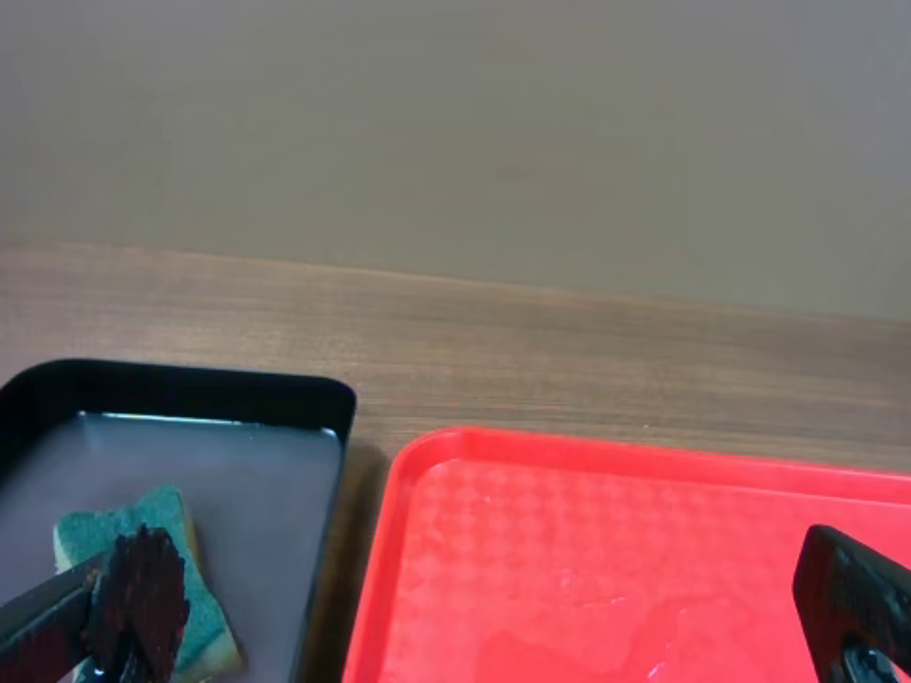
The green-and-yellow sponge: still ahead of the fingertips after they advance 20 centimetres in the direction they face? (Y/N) N
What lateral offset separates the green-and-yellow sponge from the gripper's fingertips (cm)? left by 17.1
